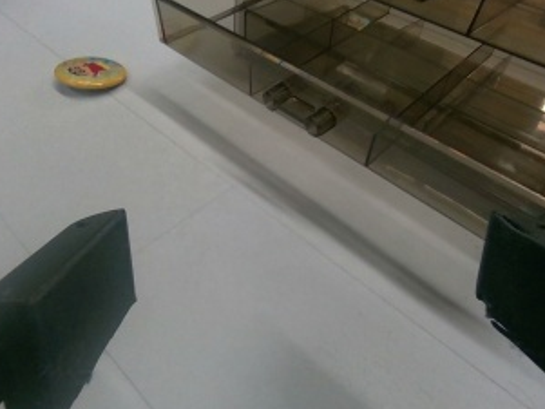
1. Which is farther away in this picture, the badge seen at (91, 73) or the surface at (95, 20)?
surface at (95, 20)
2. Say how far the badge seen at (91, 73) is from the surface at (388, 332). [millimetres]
232
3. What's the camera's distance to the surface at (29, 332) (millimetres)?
61
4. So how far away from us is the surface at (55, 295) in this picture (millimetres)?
65
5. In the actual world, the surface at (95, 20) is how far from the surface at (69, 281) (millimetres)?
319
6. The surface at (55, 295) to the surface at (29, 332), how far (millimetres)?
6
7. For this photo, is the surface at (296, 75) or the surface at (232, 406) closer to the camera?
surface at (232, 406)
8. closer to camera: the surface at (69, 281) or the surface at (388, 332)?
surface at (69, 281)
